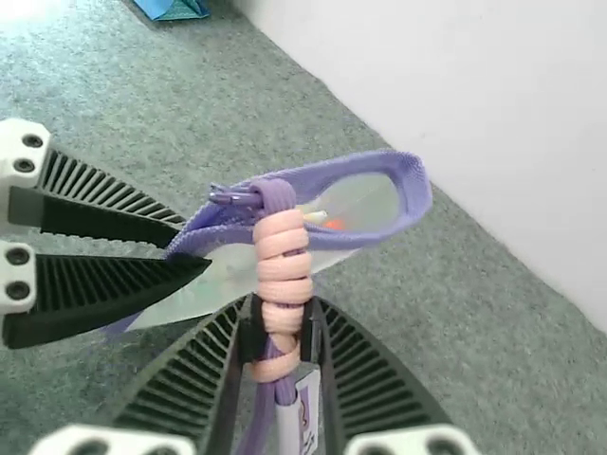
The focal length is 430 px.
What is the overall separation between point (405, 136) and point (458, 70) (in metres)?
0.105

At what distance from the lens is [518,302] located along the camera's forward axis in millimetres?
462

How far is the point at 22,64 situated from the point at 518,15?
48.0 cm

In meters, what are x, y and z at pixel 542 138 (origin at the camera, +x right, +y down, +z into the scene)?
(0.238, -0.093, 0.446)

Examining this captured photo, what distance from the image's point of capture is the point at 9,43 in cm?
42.4

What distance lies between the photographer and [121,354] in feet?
0.998

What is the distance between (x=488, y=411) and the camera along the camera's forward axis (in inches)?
14.84

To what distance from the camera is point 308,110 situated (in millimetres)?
523

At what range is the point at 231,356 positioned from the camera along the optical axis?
3.77 inches

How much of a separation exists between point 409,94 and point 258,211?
449 mm

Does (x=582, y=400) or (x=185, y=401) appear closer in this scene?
(x=185, y=401)

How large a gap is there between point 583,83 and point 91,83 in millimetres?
476

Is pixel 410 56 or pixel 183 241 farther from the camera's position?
pixel 410 56

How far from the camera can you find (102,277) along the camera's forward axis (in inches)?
5.76

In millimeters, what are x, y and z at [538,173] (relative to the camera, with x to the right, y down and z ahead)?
(245, -59, 465)

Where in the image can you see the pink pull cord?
(282,257)

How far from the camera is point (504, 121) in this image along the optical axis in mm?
463

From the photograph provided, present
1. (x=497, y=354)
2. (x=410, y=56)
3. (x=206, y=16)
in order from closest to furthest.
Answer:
(x=497, y=354), (x=410, y=56), (x=206, y=16)
